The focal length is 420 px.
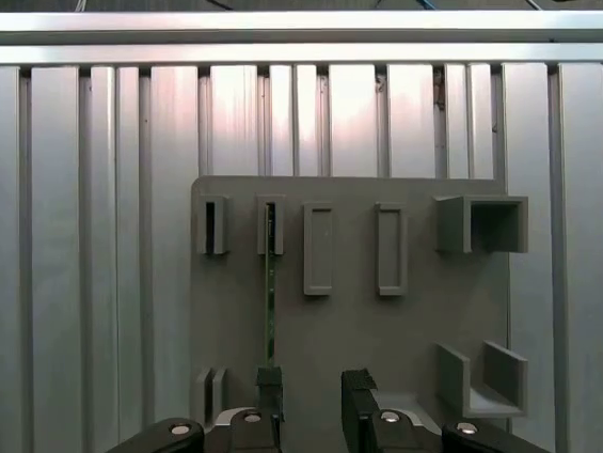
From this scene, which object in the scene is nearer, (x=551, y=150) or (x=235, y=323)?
(x=235, y=323)

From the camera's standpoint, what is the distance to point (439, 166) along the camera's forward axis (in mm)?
290

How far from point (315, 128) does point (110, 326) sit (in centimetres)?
18.9

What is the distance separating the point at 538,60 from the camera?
0.962 ft

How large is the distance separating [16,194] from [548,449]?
0.394 meters

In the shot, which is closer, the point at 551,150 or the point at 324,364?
the point at 324,364

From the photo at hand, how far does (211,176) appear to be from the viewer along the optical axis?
10.77 inches

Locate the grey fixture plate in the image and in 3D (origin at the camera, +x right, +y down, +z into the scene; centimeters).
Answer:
(415, 337), at (7.4, 7.2, 27.8)

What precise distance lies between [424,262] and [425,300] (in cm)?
2.5

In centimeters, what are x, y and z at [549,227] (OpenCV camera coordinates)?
(16.8, 0.0, 29.2)

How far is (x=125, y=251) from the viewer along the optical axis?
0.276 m

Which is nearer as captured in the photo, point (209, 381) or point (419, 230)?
point (209, 381)

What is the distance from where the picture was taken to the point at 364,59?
286 mm

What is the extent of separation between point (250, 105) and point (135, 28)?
0.302ft

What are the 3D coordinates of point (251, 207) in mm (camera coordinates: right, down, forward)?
(-32, -12, 272)

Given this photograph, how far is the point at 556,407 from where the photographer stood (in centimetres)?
29.1

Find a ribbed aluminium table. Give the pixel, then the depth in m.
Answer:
(74, 281), 0.272 m

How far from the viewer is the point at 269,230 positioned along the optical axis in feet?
0.835

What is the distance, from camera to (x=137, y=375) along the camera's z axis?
0.899 ft
